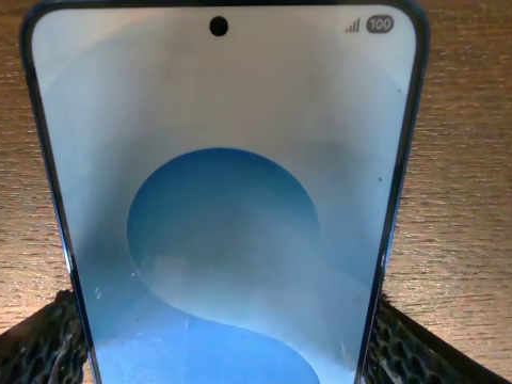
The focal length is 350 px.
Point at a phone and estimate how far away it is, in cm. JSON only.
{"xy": [224, 108], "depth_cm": 6.8}
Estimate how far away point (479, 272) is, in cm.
9.2
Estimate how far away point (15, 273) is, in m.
0.095
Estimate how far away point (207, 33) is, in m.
0.063
